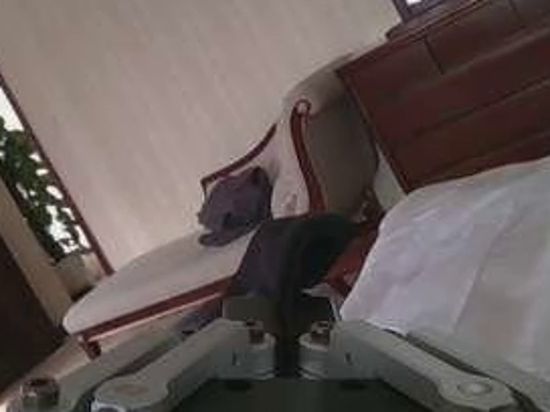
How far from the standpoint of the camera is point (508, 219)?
136.8 cm

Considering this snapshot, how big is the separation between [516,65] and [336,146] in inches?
32.52

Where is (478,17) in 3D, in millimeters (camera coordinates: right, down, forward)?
(774, -725, 3005)

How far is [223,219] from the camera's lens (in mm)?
3713

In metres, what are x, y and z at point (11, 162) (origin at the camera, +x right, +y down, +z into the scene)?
(-1.777, -0.294, 5.247)

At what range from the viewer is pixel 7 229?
211.85 inches

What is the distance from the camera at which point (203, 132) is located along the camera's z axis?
425.4 centimetres

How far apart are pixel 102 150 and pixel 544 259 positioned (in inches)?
146.20

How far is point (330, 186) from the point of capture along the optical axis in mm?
3357

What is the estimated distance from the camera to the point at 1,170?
17.539 ft

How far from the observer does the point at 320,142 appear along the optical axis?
3311 millimetres

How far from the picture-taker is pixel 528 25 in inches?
115.99

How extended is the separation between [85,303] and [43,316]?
4.719 feet

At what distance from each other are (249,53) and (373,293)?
273.8cm

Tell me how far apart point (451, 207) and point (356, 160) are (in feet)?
6.777

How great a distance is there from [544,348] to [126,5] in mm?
3597

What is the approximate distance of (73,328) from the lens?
4089 millimetres

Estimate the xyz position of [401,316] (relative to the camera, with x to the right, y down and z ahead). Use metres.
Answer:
(0.190, 0.165, 1.233)
